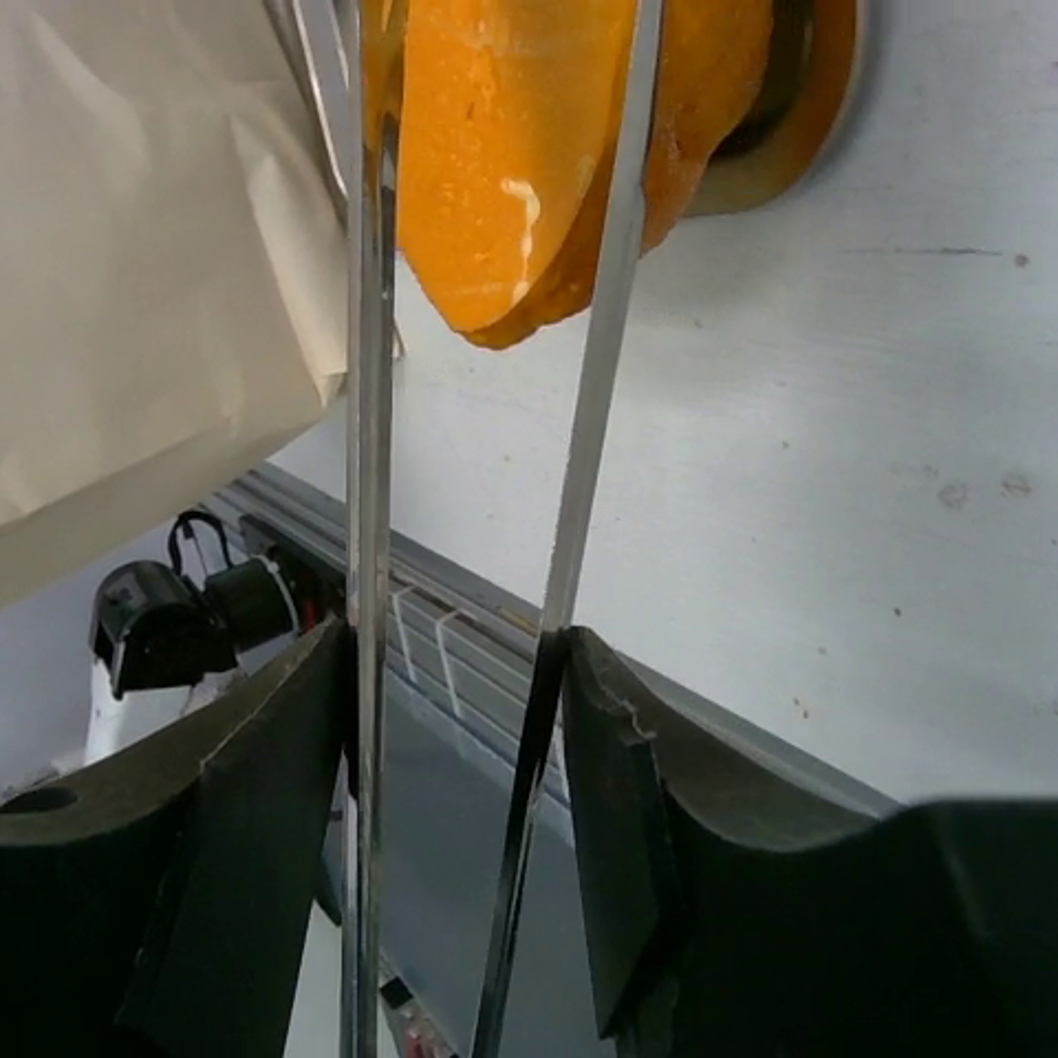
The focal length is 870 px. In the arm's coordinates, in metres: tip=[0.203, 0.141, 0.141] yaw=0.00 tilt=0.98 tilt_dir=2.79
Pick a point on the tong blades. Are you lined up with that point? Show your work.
Tong blades: at (364, 397)
Going straight down, the gripper lands at: (896, 443)
Error right in the picture: about -0.030 m
Error up in the picture: about 0.034 m
Picture right, in the arm's axes = (cos(yaw), sin(yaw)) = (cos(0.00), sin(0.00)) = (1.000, 0.000)
Picture up, in the arm's axes = (-sin(yaw), cos(yaw)) = (0.000, 1.000)
Move = error right * picture right + error up * picture up = -0.030 * (1.000, 0.000) + 0.034 * (0.000, 1.000) = (-0.030, 0.034) m
Goal = tip + move = (0.203, 0.141) + (-0.030, 0.034) = (0.173, 0.175) m
Length of the move = sqrt((-0.030)^2 + 0.034^2) = 0.045 m
Lined up (within 0.02 m)? 0.045 >= 0.02, so no
